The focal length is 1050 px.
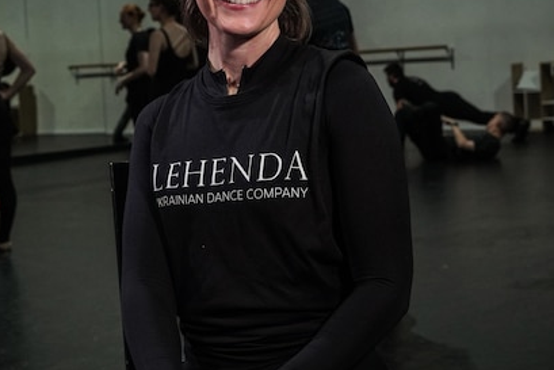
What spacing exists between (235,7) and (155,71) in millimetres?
4982

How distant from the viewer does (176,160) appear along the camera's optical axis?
1.44 meters

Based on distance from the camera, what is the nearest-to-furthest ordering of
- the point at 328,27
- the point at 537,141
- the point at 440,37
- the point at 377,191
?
the point at 377,191
the point at 328,27
the point at 537,141
the point at 440,37

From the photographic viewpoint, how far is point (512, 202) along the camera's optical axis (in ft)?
21.9

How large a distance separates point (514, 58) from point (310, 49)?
11.8m

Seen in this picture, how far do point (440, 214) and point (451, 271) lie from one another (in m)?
1.65

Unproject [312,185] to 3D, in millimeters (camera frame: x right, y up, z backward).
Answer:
(46, 0, -1384)

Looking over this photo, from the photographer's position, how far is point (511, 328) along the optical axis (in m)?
3.71

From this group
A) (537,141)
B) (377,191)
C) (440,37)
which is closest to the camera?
(377,191)

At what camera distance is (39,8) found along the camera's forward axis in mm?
12297

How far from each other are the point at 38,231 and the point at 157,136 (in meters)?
5.08

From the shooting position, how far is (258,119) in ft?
4.69

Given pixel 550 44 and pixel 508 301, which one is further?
pixel 550 44

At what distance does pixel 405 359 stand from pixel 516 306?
795mm

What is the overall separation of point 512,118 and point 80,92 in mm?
5503

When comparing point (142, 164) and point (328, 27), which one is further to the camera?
point (328, 27)

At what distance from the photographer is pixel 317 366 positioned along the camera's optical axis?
4.33 ft

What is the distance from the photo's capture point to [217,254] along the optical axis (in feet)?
4.60

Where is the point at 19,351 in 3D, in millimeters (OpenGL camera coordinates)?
(-900, -584, -3639)

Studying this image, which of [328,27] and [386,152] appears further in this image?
[328,27]

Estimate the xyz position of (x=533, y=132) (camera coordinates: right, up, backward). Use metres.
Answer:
(2.93, 0.61, -12.32)

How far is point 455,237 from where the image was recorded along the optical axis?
552 centimetres

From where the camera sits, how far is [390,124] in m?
1.43
